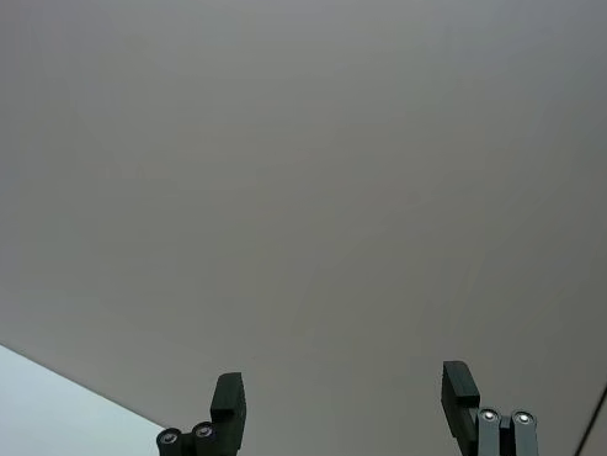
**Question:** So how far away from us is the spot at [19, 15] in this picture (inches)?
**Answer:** approximately 22.3 in

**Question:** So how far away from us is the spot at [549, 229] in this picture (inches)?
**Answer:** approximately 15.6 in

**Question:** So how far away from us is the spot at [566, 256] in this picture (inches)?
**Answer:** approximately 15.5 in

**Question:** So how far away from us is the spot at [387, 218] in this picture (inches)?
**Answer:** approximately 17.6 in

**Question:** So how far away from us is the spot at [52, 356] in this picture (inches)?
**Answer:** approximately 23.2 in

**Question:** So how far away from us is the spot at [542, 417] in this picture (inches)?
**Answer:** approximately 16.2 in

